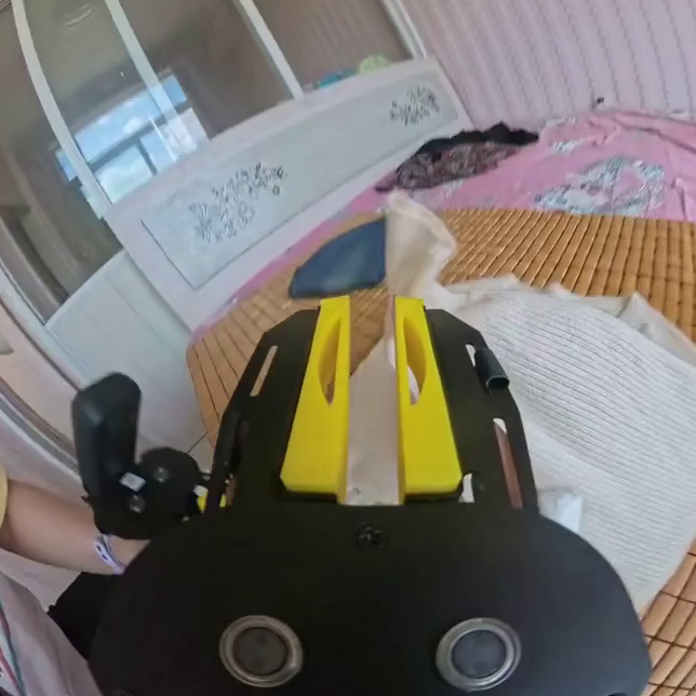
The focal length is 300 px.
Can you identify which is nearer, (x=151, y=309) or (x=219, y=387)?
(x=219, y=387)

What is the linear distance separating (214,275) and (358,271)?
2.082ft

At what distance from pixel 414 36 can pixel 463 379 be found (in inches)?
85.57

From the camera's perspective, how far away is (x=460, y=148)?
927 mm

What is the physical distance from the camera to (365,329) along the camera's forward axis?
22.41 inches

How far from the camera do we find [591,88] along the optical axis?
0.799 m

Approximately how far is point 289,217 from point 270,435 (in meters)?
1.185

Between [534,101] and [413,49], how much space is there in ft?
2.688

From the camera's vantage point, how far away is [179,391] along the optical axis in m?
1.266

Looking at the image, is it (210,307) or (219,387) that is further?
(210,307)

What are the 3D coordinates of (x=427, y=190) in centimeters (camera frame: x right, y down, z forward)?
(28.1, -55.5, 95.9)

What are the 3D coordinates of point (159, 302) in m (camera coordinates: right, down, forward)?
(-0.760, -0.159, 1.086)

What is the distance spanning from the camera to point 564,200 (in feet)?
1.789

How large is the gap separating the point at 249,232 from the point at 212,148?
361mm

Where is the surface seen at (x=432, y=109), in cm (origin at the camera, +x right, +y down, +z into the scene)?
(45.1, -128.5, 127.9)

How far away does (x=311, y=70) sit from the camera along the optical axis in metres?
1.135

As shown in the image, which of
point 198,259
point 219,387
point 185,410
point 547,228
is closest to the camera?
point 547,228

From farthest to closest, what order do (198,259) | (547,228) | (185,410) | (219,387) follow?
(185,410)
(198,259)
(219,387)
(547,228)

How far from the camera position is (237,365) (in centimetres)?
71.3

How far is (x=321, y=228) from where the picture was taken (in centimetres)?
114.1

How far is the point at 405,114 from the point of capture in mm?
1219

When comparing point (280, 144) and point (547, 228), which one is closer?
point (547, 228)

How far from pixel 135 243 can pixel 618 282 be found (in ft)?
4.336
